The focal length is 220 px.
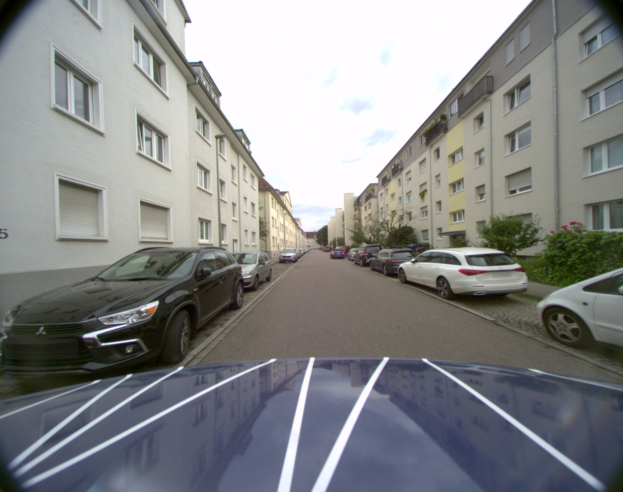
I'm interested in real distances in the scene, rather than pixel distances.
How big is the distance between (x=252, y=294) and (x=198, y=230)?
6.73 metres

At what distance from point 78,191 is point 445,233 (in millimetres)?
23138

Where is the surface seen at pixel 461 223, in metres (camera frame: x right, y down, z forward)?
(13.11, -2.17, 19.33)

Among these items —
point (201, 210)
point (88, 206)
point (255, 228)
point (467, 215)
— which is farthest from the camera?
point (255, 228)

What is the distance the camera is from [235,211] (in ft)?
60.8

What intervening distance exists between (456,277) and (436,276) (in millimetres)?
883

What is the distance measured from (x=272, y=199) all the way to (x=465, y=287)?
31.3 meters

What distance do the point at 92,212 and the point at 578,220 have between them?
19.8 meters

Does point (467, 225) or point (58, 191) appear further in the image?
point (467, 225)

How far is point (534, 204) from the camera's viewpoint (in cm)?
1283

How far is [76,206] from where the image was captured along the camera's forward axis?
584cm

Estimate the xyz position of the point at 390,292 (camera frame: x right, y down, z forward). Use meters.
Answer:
(2.89, 1.64, 8.11)

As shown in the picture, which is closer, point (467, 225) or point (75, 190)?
point (75, 190)

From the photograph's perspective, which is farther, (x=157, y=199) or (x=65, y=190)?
(x=157, y=199)

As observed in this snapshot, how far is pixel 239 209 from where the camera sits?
1900cm

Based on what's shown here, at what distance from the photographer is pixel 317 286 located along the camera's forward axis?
366 inches

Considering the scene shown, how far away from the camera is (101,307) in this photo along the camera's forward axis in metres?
2.61

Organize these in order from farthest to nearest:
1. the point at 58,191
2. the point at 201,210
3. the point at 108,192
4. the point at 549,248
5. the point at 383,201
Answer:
the point at 383,201
the point at 201,210
the point at 549,248
the point at 108,192
the point at 58,191

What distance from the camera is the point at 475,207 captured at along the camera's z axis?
17.5 metres

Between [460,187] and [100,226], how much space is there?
24.6 metres

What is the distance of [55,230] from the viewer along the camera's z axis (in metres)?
5.23

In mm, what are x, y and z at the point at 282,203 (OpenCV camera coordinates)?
(-5844, -8609, 42366)

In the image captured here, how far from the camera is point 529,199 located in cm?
1316
